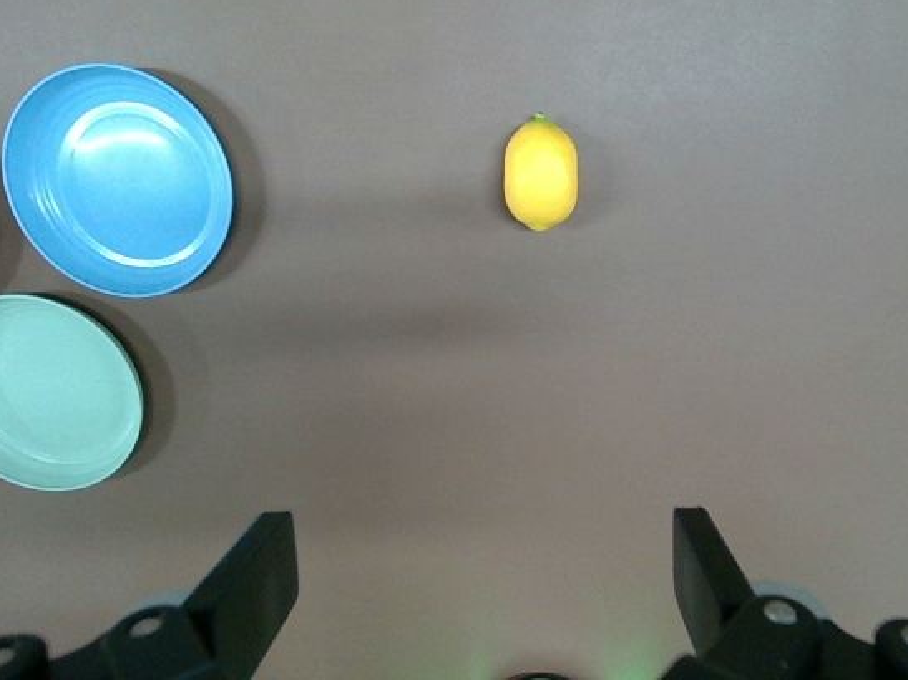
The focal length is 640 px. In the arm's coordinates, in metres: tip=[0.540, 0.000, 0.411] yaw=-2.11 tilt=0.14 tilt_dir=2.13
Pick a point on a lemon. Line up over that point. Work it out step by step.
Lemon: pixel (541, 150)
Where the gripper would land: (541, 240)
Gap right in the picture ≈ 0.003 m
Gap up in the picture ≈ 0.079 m
Picture right, in the arm's axes = (cos(yaw), sin(yaw)) = (cos(-2.11), sin(-2.11)) = (-0.513, -0.858)
Picture up, in the arm's axes = (-sin(yaw), cos(yaw)) = (0.858, -0.513)
Move = gap right * picture right + gap up * picture up = 0.003 * (-0.513, -0.858) + 0.079 * (0.858, -0.513) = (0.066, -0.043) m
Goal = tip + move = (0.540, 0.000) + (0.066, -0.043) = (0.606, -0.043) m
Distance to move = sqrt(0.066^2 + (-0.043)^2) = 0.079 m
Lined up already (within 0.02 m)? 0.079 >= 0.02, so no
